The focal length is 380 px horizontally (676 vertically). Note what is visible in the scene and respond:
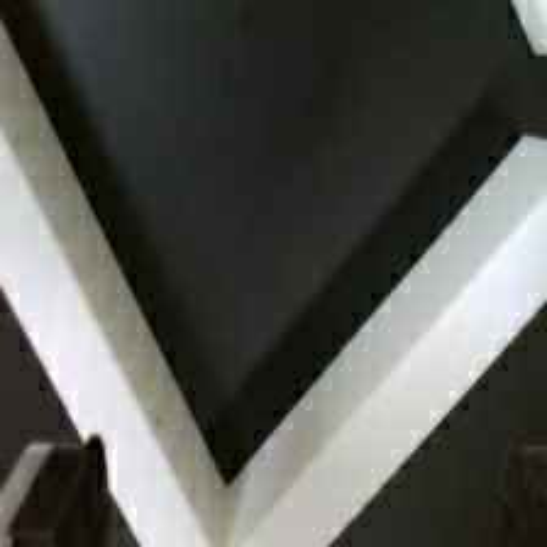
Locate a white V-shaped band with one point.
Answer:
(147,367)

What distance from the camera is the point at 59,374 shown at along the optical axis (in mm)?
130

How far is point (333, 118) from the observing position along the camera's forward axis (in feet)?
0.500

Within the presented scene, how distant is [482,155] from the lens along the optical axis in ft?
0.519

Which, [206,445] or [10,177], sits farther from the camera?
[206,445]

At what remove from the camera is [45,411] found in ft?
0.532

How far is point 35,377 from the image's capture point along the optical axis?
16.0 cm

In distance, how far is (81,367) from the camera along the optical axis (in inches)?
5.11

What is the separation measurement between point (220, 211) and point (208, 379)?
0.136 ft

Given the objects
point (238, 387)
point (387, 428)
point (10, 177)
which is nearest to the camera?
point (10, 177)

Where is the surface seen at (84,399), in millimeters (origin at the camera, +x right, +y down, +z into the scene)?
(-66, 25, 131)

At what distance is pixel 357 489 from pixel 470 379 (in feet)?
0.151

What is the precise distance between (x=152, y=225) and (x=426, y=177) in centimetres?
11.1

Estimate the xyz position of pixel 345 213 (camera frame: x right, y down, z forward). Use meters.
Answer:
(0.028, -0.013, 0.158)

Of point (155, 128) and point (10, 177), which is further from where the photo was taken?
point (155, 128)

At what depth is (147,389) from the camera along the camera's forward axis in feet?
0.466

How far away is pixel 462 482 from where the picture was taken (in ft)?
0.592

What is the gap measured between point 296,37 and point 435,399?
0.299 ft
